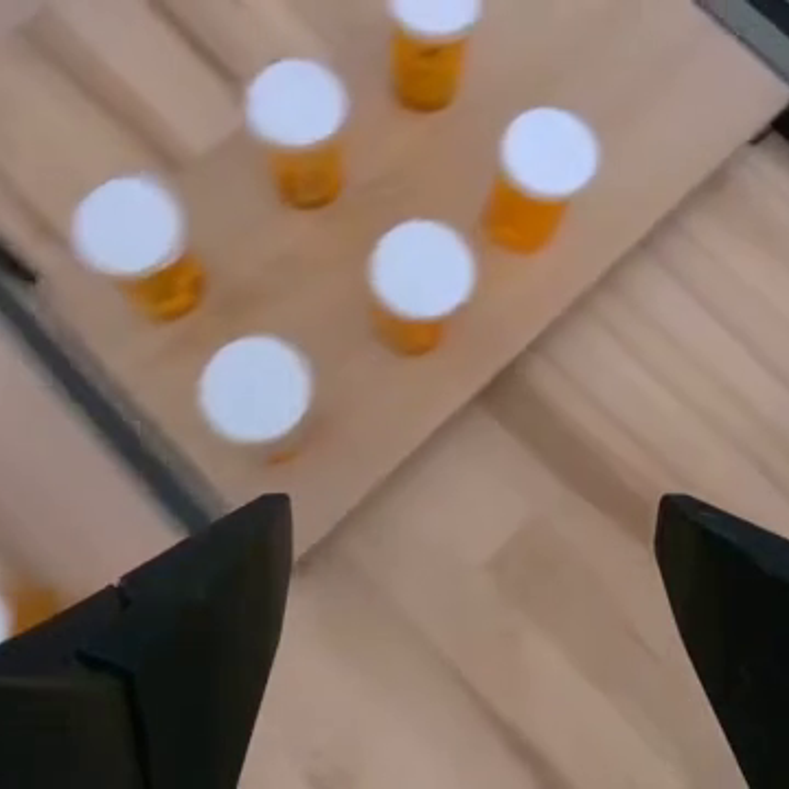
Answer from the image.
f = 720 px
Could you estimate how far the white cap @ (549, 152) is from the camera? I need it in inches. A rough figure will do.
Roughly 13 inches
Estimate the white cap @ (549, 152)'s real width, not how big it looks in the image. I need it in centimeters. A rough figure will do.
Roughly 4 centimeters
